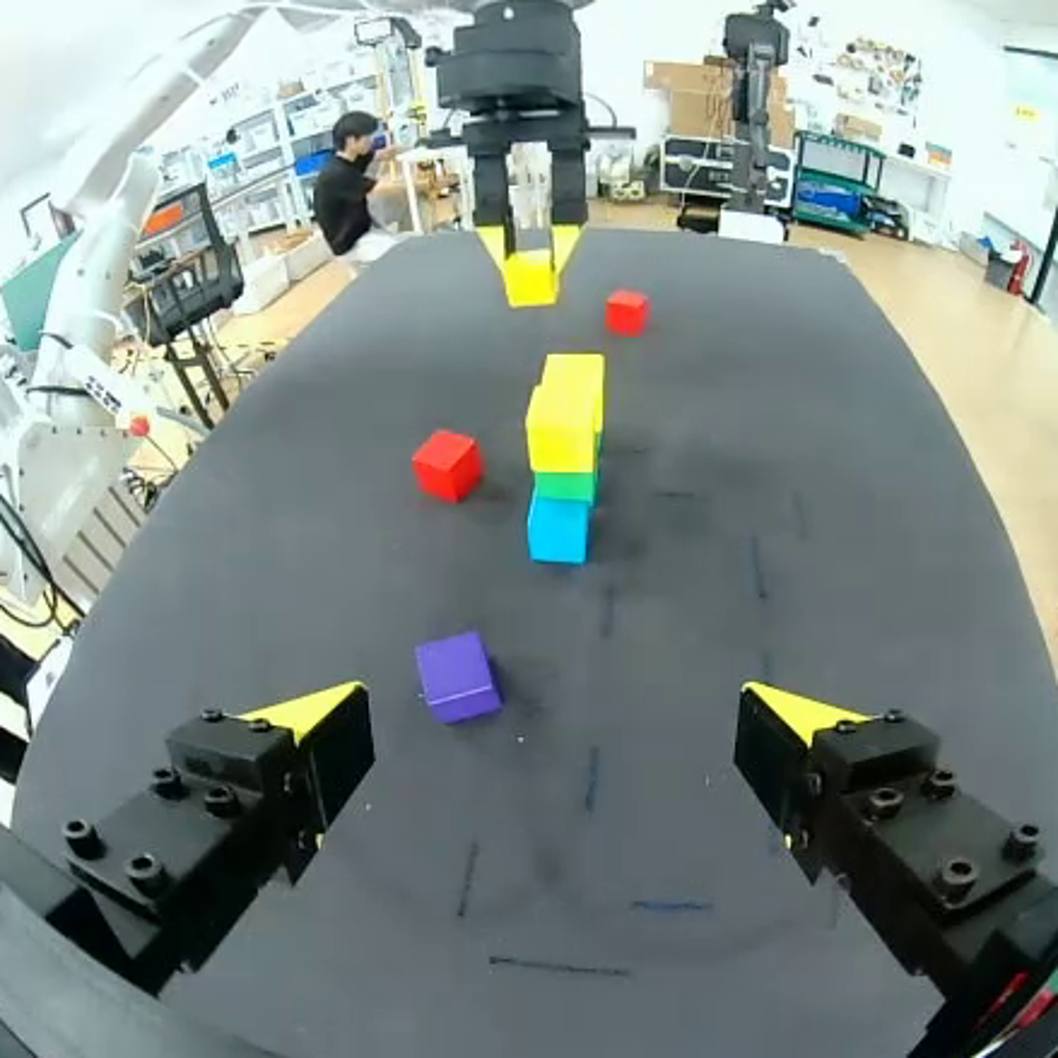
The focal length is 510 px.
distance from the blue cube located at column 560, row 524 to the red cube located at column 447, row 463 is roughly 8cm
Along the camera's viewing axis, the blue cube located at column 560, row 524 is 27cm out.
The width across the yellow cube located at column 560, row 420 works out to 3cm.
